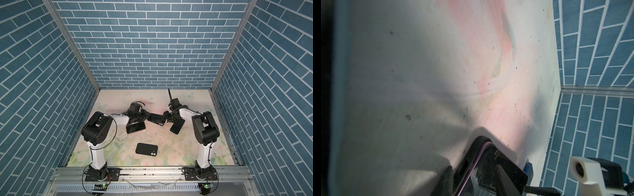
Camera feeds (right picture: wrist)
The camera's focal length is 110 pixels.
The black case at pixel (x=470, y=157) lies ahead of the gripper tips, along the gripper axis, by 13 mm.
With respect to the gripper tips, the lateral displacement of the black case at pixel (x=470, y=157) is 2 mm left.
